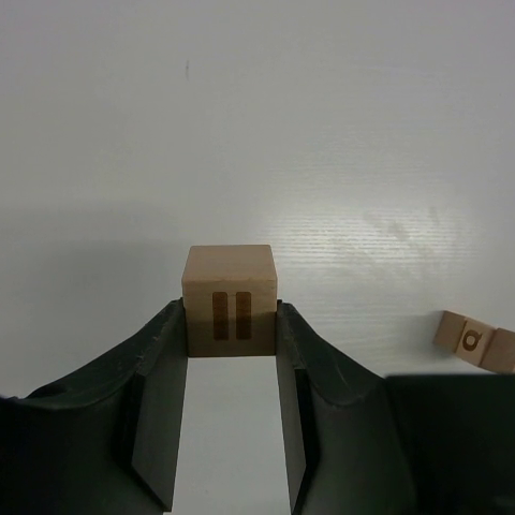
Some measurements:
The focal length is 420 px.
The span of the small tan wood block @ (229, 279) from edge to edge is 1 inch.
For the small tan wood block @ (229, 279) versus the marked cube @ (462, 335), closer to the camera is the small tan wood block.
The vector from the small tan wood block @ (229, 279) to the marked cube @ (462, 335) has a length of 10 inches.
